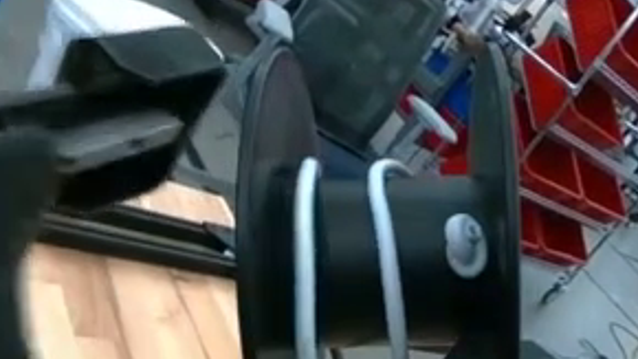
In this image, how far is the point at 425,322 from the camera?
11.8 centimetres

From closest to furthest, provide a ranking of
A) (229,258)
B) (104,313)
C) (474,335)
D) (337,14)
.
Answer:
(474,335) < (104,313) < (229,258) < (337,14)

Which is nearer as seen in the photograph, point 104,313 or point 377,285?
point 377,285

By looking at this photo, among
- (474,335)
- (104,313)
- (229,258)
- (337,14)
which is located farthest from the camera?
(337,14)

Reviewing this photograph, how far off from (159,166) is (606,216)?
3.769 metres

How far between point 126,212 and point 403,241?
2.422ft

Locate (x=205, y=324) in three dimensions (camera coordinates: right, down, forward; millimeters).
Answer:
(-115, 152, 760)

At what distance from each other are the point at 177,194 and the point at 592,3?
8.722ft

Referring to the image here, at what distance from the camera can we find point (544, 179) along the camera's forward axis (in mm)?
3258

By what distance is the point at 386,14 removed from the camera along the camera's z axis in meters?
2.534

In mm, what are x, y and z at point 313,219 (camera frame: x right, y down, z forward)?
(0, 7, 120)

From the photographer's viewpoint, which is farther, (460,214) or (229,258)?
(229,258)

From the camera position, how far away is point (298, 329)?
0.379 feet

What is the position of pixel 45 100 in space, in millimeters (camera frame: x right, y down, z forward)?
(-59, -17, 171)

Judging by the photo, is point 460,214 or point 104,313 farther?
point 104,313

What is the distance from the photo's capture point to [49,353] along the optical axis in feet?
2.011

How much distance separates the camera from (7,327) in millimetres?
140

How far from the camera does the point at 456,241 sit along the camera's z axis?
11.4 cm

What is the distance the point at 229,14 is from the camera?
4.536m

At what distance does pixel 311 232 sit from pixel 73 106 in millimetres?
84

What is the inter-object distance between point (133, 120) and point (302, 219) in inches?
3.23

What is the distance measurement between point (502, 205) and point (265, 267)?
0.038m

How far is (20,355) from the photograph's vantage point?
140 millimetres
